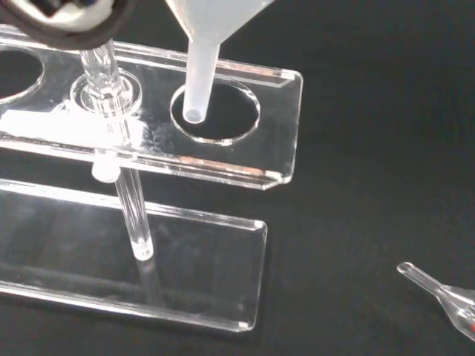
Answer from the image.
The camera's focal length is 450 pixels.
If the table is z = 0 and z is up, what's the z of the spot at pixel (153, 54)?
18.6 centimeters
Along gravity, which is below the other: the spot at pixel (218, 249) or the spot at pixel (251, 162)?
the spot at pixel (218, 249)
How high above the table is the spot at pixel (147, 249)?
1.6 centimeters
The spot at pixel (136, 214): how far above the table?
7.2 centimeters
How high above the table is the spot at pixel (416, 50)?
0.0 centimeters
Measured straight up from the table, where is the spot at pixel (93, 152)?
18.0 centimeters
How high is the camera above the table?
35.5 centimeters
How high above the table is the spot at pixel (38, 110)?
18.4 centimeters
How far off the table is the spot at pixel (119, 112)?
18.4 centimeters
